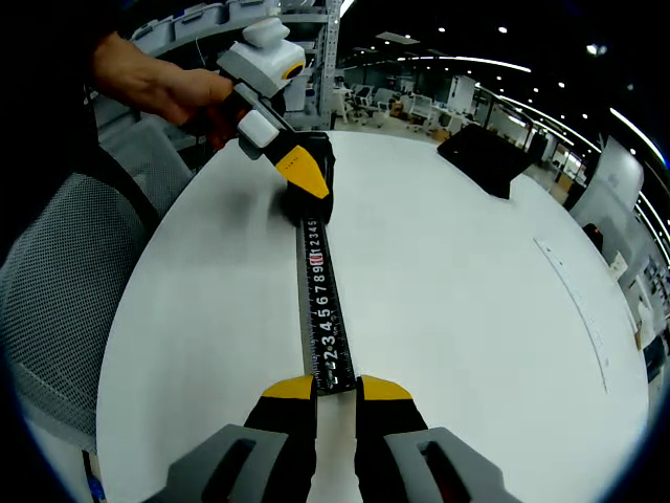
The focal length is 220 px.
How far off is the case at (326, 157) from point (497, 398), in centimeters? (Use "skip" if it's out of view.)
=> That's roughly 25.9 cm.
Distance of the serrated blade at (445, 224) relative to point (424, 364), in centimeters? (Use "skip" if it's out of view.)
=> skip
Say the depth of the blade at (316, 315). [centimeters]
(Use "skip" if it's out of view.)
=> About 13.6 cm.
